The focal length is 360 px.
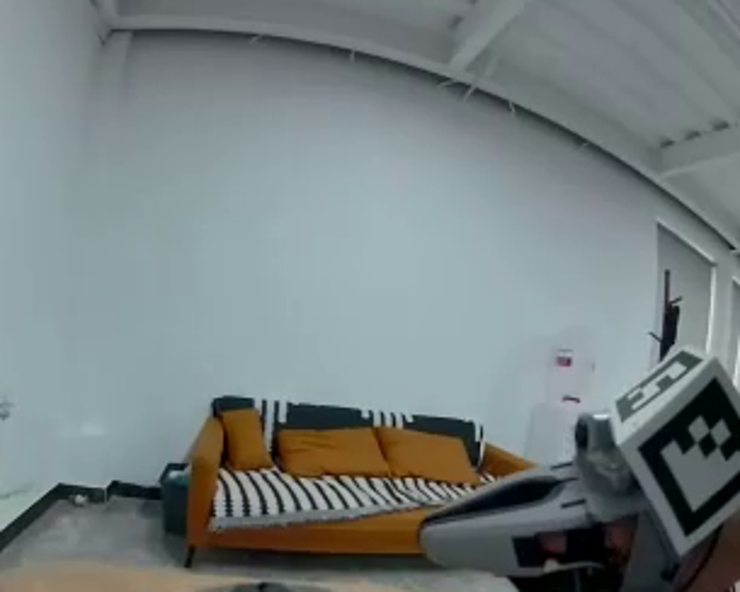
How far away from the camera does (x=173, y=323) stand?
5.548ft

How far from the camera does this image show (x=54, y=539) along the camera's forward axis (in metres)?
0.931

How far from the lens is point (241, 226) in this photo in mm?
1868

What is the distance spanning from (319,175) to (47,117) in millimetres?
1343

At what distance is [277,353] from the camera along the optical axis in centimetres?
186.2

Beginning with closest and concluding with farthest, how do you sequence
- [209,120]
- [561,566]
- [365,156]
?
[561,566], [209,120], [365,156]

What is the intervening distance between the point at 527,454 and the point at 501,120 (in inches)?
85.07

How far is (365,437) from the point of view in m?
1.797

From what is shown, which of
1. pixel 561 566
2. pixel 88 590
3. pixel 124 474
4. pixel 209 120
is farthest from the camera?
pixel 209 120

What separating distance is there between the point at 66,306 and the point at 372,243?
5.447 ft

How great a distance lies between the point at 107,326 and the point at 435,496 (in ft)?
5.947

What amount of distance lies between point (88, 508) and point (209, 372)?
1002 mm

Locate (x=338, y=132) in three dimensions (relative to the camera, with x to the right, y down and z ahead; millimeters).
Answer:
(-141, -918, 2112)

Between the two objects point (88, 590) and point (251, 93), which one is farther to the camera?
point (251, 93)

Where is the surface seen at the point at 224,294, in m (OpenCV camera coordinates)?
(-0.726, -0.031, 1.799)

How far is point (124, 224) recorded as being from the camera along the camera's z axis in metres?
1.657

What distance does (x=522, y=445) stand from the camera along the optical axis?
7.709 ft

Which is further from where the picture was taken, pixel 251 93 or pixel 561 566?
pixel 251 93

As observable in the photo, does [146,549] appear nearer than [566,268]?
Yes

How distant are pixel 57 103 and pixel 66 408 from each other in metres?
1.533

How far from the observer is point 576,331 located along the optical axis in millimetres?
2336

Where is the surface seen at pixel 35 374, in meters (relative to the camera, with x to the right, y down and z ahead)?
(-1.441, 0.256, 1.149)

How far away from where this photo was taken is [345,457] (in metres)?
1.591
